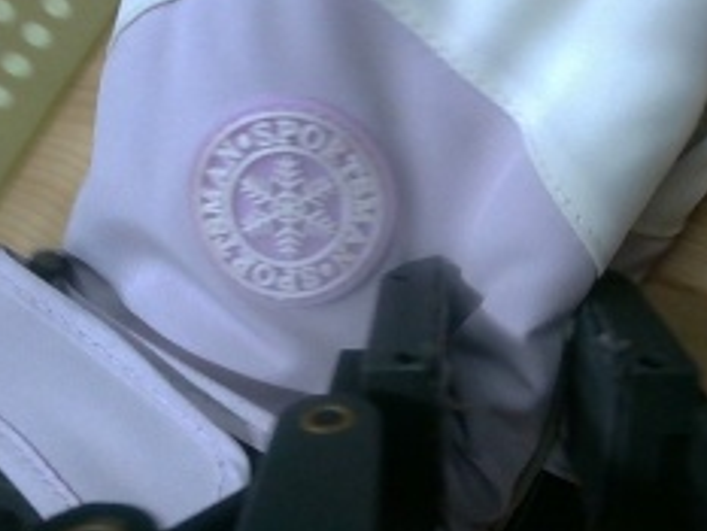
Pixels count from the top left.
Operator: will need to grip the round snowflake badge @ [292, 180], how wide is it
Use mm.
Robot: 28 millimeters
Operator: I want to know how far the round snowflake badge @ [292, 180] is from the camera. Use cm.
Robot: 9.1 centimeters
